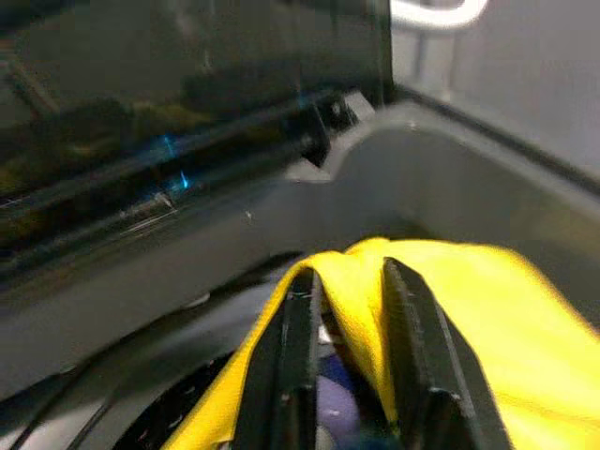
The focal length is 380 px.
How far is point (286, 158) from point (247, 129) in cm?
2.6

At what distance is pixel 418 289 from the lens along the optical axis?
91mm

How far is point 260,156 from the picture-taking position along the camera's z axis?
0.204m

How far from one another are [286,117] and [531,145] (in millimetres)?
120

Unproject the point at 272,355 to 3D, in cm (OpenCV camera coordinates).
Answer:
(-0.6, 2.6, 7.7)

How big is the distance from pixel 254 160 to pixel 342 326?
128 millimetres

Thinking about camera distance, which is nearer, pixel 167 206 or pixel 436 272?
pixel 436 272

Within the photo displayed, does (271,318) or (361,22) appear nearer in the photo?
(271,318)

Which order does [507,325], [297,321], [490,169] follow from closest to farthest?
1. [297,321]
2. [507,325]
3. [490,169]

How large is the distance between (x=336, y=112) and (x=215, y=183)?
0.077 m

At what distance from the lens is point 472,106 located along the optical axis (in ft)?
0.677

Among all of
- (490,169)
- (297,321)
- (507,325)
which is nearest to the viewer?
(297,321)

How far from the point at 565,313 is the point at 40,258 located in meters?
0.213

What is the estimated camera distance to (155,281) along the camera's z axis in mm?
194

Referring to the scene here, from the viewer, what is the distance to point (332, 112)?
0.690 ft

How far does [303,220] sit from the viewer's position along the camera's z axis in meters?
0.214

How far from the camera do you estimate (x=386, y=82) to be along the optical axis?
22.0cm

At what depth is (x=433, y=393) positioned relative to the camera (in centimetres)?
6.6

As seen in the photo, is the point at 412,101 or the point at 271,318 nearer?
the point at 271,318

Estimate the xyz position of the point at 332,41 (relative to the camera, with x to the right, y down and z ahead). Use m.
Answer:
(0.015, -0.092, 0.191)

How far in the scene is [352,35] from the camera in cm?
19.5

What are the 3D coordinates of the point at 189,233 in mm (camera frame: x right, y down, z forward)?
(-57, 5, 191)
